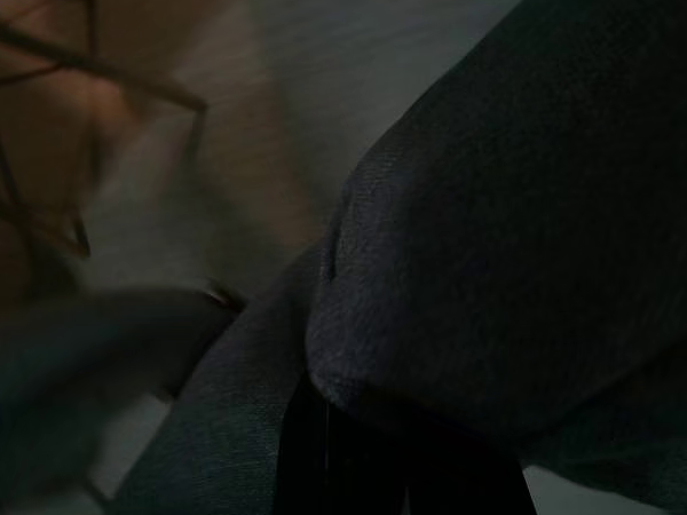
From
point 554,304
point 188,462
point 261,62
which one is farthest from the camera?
point 261,62

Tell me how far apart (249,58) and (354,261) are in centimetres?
85.9

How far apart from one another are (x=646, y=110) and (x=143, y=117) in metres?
0.950

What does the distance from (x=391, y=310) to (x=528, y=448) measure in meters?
0.027

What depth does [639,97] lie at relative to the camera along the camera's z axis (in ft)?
0.206

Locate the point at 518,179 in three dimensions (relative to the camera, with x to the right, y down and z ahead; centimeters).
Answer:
(2.3, -1.0, 6.2)

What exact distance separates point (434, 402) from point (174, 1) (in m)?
1.008

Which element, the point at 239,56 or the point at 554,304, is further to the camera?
the point at 239,56

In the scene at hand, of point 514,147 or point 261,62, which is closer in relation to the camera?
point 514,147

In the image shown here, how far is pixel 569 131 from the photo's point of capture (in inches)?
2.46

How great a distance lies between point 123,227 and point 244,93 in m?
0.337

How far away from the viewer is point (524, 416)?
6.1 centimetres

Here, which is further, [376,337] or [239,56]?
[239,56]

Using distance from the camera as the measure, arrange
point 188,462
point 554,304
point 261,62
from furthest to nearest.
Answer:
point 261,62, point 188,462, point 554,304

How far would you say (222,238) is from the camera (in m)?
0.803

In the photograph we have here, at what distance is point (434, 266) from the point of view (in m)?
0.062

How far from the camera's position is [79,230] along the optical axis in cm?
89.6

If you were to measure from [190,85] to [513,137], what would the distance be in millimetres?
897

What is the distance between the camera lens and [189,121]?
83.8 centimetres

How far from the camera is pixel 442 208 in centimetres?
6.3

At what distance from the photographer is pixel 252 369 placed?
107 millimetres

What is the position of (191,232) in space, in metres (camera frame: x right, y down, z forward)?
(-0.269, -0.044, 0.819)

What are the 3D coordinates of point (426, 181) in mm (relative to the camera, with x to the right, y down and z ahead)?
(12, -11, 66)
